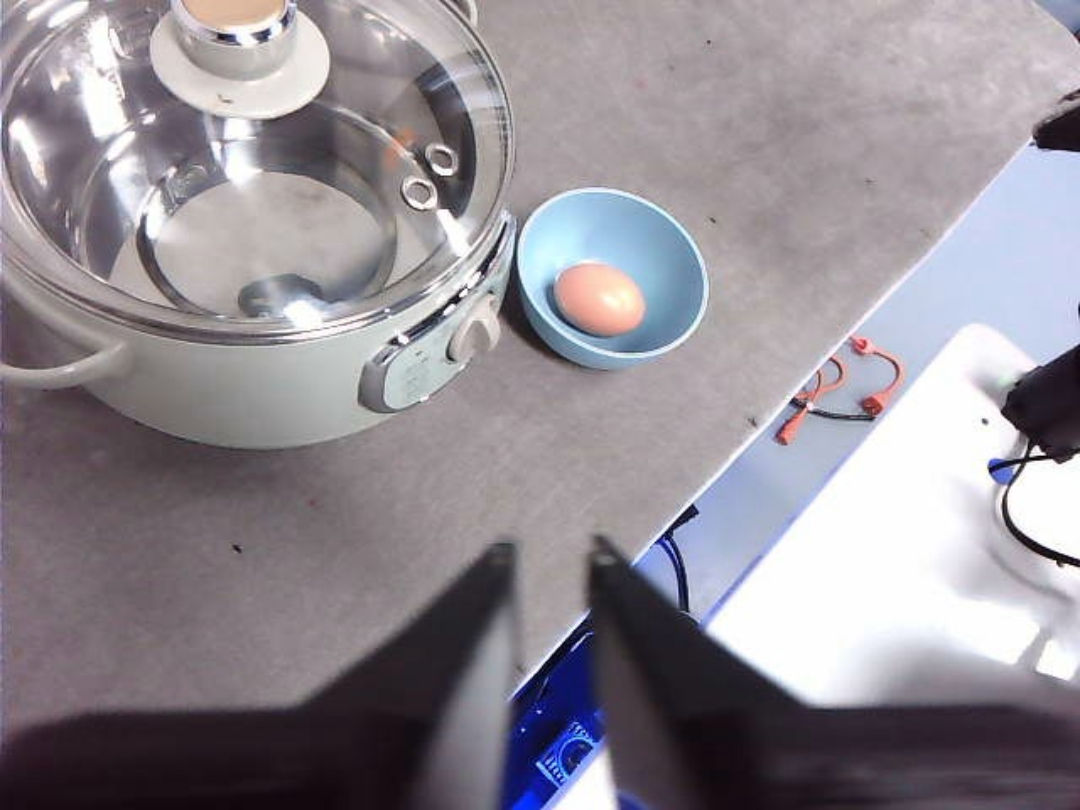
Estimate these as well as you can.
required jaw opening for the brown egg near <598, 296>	58 millimetres
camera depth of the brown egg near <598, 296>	463 millimetres
